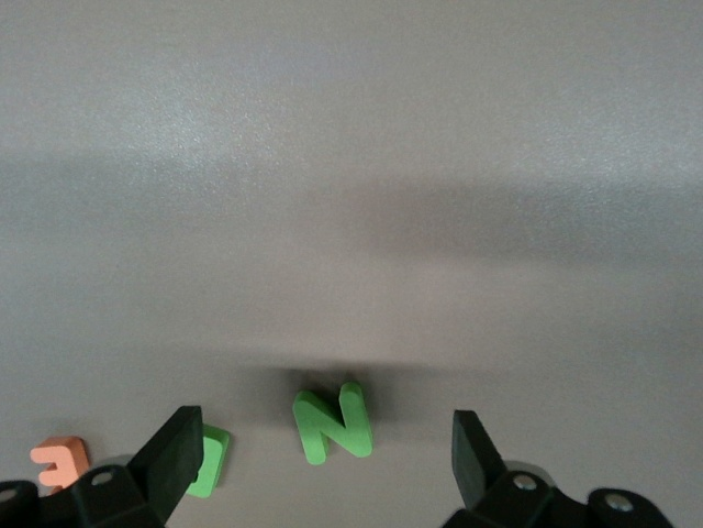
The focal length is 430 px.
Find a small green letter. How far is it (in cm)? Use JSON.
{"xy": [319, 420], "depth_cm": 18.2}
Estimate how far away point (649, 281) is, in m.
0.170
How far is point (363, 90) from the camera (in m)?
0.161
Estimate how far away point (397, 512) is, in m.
0.198
